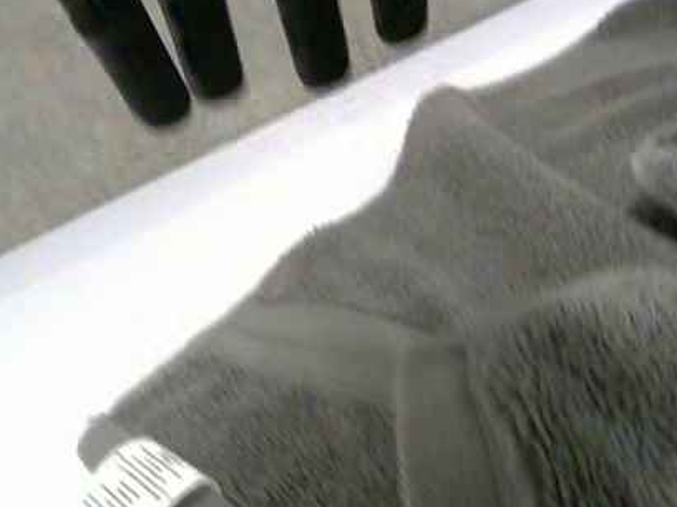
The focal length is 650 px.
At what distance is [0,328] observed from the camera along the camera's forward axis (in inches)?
17.52

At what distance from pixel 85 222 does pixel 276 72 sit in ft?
0.777

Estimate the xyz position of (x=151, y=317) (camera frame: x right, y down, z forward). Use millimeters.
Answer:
(-103, 35, 375)

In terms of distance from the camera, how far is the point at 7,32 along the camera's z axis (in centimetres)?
58.5

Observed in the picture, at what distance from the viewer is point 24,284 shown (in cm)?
51.2

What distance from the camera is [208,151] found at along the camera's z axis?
2.126ft

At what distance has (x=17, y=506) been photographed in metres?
0.274

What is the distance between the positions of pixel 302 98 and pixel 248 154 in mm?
129

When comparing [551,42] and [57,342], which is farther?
[551,42]

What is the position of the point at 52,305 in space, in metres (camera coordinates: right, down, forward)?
(-0.188, 0.034, 0.449)

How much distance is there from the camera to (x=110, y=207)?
614mm

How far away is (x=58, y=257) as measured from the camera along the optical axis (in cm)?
53.6

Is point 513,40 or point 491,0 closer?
point 513,40

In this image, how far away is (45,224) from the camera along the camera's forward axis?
2.091 ft

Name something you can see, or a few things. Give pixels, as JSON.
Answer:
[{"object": "white label", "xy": [140, 506]}]

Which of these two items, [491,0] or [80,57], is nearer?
[80,57]

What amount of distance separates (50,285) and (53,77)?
22.7 cm

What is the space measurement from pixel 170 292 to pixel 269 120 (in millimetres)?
311
